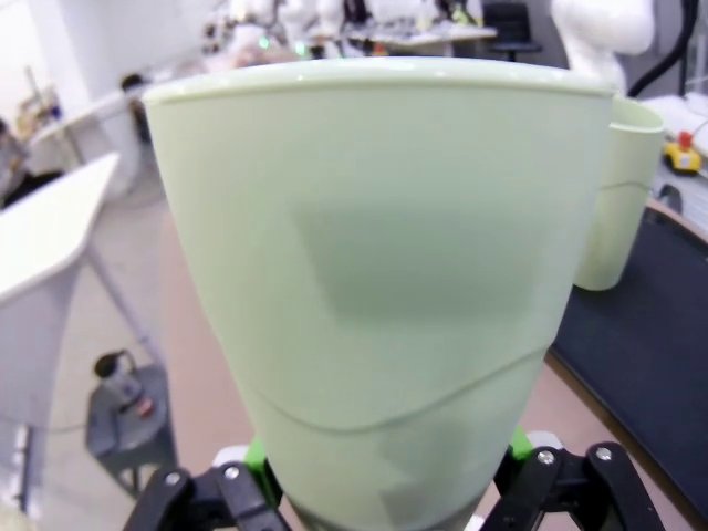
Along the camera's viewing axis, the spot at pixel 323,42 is 1.87 meters out.
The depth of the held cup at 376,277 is 0.06 meters.
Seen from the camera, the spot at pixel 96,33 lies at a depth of 2.80 meters.
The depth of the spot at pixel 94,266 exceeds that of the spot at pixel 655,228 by 0.46 meters.
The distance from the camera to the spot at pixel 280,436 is 0.09 meters.
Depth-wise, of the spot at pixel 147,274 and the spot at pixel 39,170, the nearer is the spot at pixel 147,274.
